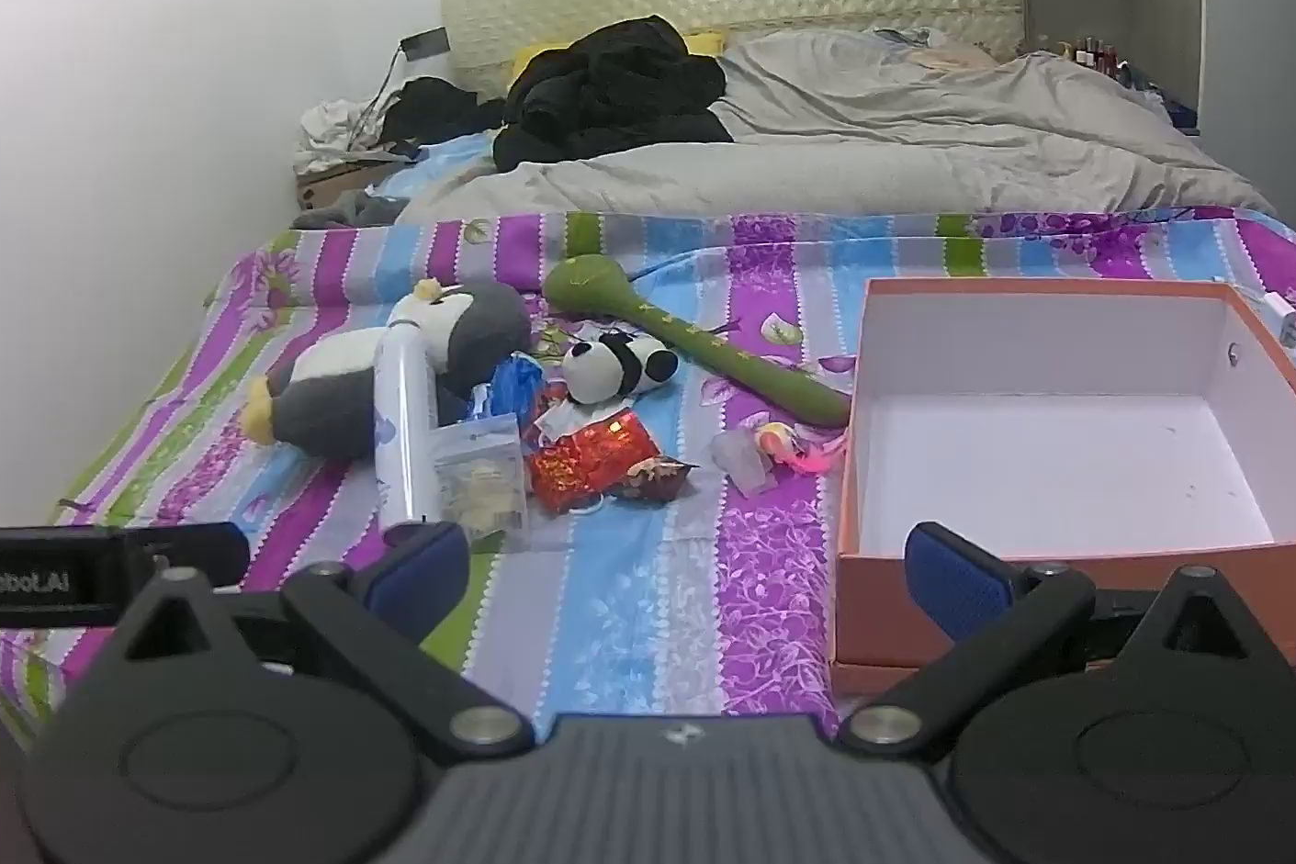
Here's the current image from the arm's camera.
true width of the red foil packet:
5.4 cm.
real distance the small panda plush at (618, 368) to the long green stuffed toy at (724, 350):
10.2 cm.
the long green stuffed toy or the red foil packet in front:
The red foil packet.
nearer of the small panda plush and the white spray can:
The white spray can.
